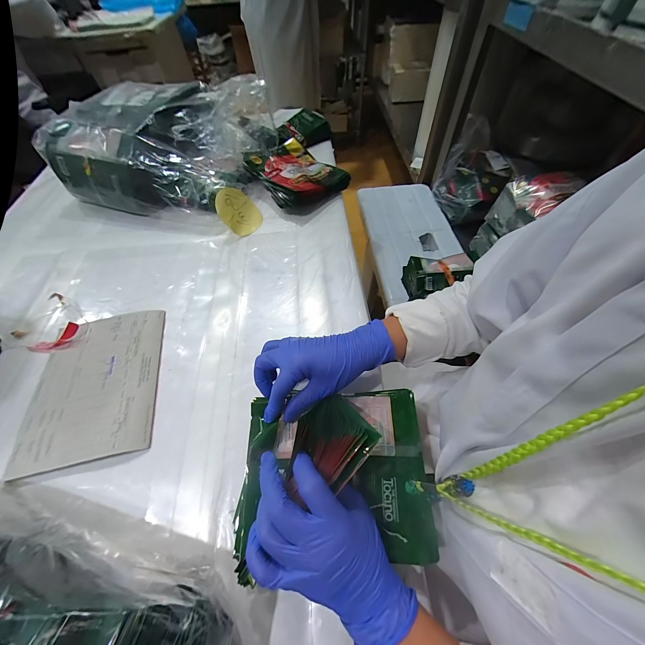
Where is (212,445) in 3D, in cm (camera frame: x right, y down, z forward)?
(-13.6, 15.2, 34.6)

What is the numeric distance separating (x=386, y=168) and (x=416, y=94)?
0.508 meters

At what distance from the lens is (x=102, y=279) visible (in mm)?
501

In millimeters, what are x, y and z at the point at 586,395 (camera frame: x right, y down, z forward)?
(148, 41, 157)

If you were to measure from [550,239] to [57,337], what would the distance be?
0.623 meters

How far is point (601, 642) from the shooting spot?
0.126 meters

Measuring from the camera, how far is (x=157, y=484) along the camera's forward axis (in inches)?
12.72

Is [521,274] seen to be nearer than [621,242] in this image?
No

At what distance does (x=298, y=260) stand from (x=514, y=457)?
0.420 m

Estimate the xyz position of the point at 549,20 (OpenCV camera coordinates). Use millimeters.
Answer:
(444, -592, 548)

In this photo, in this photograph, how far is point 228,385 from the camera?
381 millimetres

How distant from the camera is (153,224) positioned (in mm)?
592

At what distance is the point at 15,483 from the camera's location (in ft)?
1.062

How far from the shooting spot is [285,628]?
9.86 inches

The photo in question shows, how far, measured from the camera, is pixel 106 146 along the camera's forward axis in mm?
548

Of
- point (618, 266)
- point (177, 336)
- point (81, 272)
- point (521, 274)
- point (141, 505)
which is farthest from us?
point (81, 272)

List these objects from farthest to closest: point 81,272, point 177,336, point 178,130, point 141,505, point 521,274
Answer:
point 178,130 > point 81,272 > point 177,336 > point 141,505 > point 521,274

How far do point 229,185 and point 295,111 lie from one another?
0.363 meters

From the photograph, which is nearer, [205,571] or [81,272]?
[205,571]

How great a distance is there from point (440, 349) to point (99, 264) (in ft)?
1.993

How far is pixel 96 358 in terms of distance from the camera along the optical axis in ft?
1.328

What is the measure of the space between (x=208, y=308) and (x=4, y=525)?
1.010 ft

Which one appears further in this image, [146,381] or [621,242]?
[146,381]
